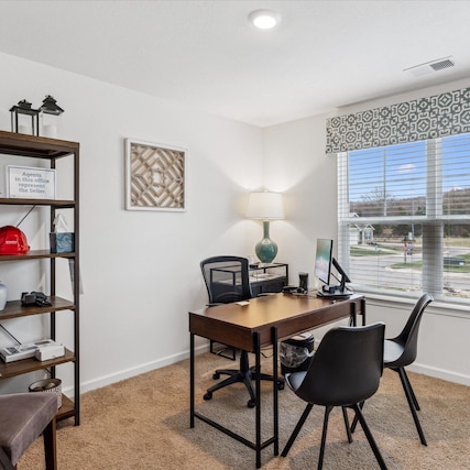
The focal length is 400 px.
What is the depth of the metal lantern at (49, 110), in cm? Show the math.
Opposite edges: (62, 107), (42, 131)
Real size ≈ 19.7 cm
Apparent size = √((62 - 42)² + (131 - 107)²) = 31 px
Depth = focal length × real size / apparent size = 400 × 19.7 / 31 = 254.2 cm
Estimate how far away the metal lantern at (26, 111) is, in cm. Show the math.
Opposite edges: (19, 101), (19, 133)
Real size ≈ 19.8 cm
Apparent size = 133 - 101 = 32 px
Depth = focal length × real size / apparent size = 400 × 19.8 / 32 = 247.5 cm
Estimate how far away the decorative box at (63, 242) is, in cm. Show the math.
Opposite edges: (50, 242), (74, 242)
Real size ≈ 15.9 cm
Apparent size = 74 - 50 = 24 px
Depth = focal length × real size / apparent size = 400 × 15.9 / 24 = 265.0 cm
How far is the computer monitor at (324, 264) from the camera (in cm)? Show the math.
Opposite edges: (325, 238), (322, 282)
Real size ≈ 33.0 cm
Apparent size = √((325 - 322)² + (282 - 238)²) = 44 px
Depth = focal length × real size / apparent size = 400 × 33.0 / 44 = 300.0 cm
